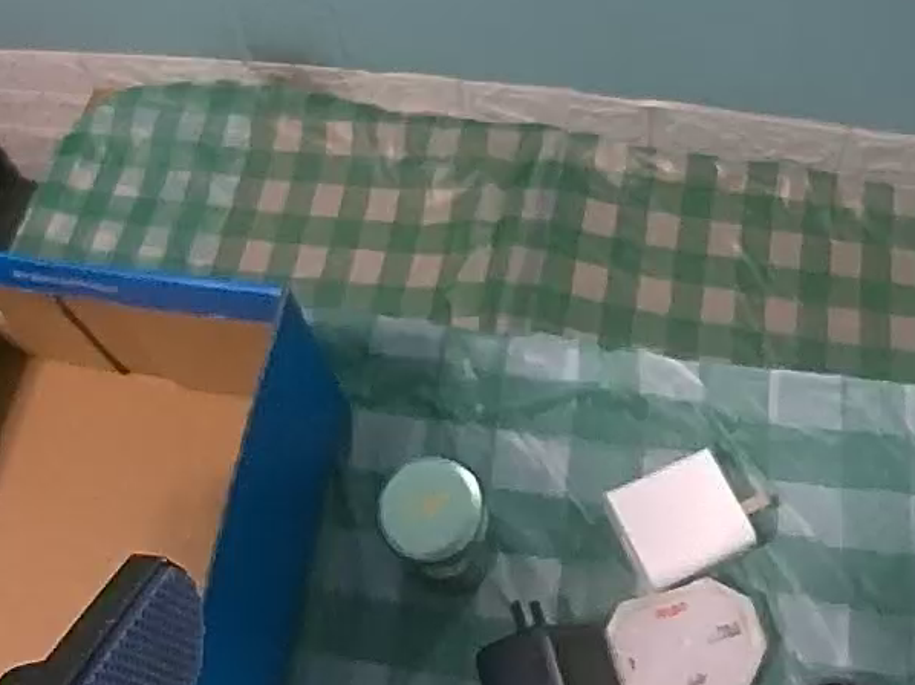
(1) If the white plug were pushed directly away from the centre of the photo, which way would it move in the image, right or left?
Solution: right
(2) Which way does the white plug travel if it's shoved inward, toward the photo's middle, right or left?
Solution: left
